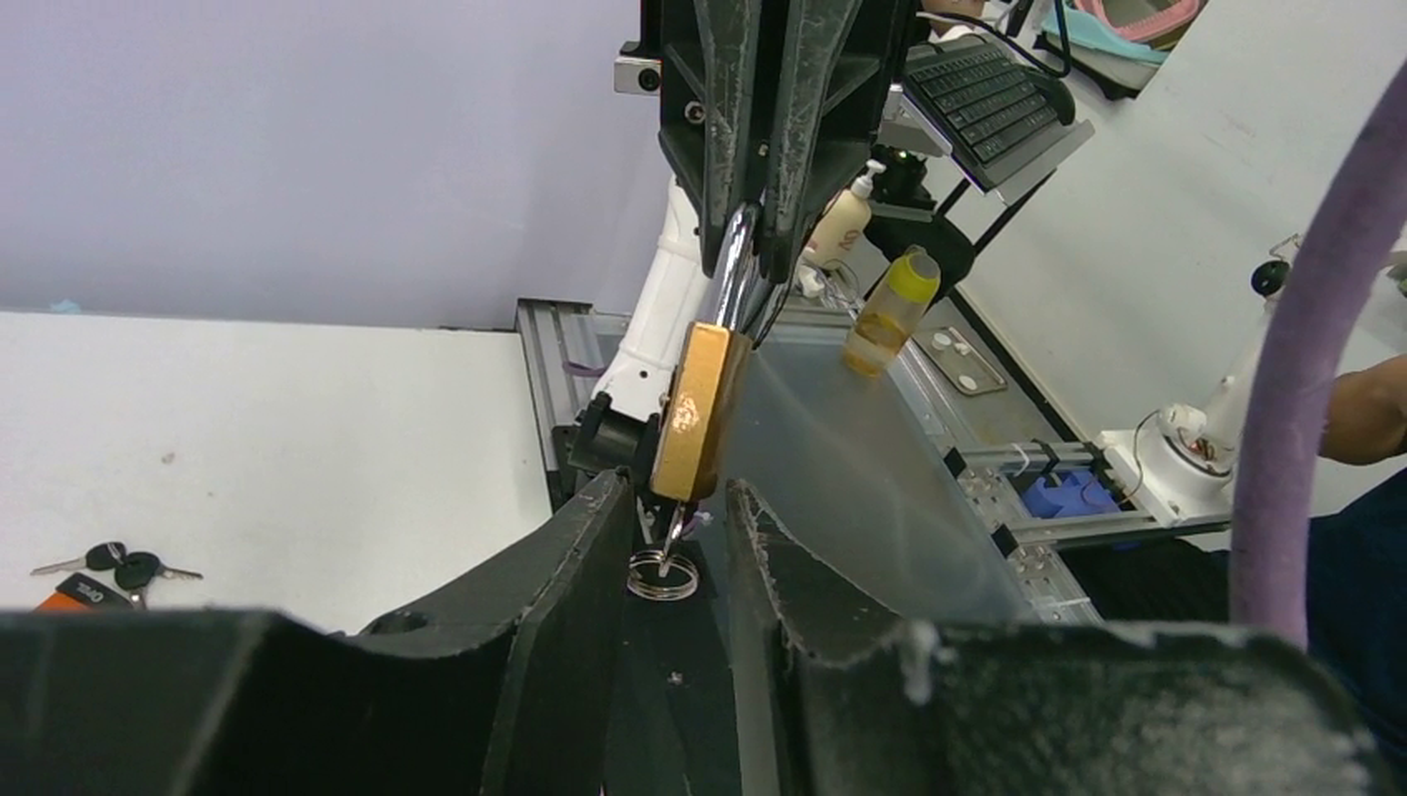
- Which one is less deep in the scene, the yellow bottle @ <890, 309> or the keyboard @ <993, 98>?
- the keyboard
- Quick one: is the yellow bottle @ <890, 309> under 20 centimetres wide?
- yes
